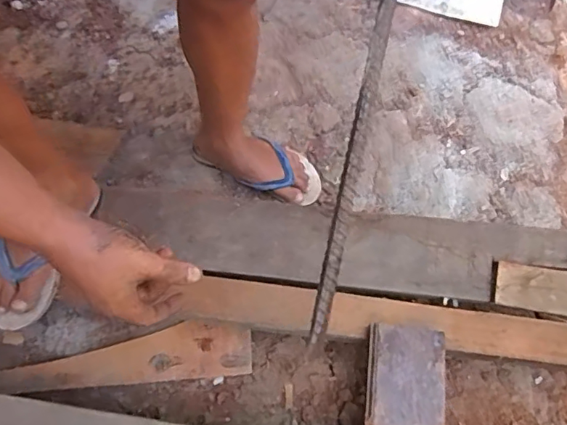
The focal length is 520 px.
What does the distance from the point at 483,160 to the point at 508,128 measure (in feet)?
0.294

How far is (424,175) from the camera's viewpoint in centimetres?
102.0

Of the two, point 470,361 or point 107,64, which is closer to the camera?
point 470,361

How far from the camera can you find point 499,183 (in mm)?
1018

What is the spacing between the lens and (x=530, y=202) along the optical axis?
0.994 meters

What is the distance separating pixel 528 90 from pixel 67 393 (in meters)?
1.088

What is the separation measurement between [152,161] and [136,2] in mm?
532

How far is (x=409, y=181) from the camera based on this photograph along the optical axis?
3.349 ft

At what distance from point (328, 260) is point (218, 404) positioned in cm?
44.8

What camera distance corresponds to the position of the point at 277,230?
2.721 feet

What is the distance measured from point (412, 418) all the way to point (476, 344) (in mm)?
155

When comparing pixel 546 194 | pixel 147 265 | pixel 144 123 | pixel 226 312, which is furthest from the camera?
pixel 144 123

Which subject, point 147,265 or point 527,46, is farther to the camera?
point 527,46

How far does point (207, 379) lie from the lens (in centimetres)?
88.0

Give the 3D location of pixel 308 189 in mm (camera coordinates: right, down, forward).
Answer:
(51, -47, 1036)

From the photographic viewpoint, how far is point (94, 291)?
441 mm

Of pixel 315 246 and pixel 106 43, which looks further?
pixel 106 43

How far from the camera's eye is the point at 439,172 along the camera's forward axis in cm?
101.5

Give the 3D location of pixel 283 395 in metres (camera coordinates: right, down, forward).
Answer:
(0.002, 0.298, 0.860)

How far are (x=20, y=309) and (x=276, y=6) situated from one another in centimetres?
89.8

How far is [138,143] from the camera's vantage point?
1137 mm

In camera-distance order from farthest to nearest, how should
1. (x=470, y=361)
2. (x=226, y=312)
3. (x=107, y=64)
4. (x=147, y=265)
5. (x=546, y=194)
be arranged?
(x=107, y=64) → (x=546, y=194) → (x=470, y=361) → (x=226, y=312) → (x=147, y=265)

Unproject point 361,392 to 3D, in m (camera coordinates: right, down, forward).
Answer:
(0.127, 0.291, 0.839)
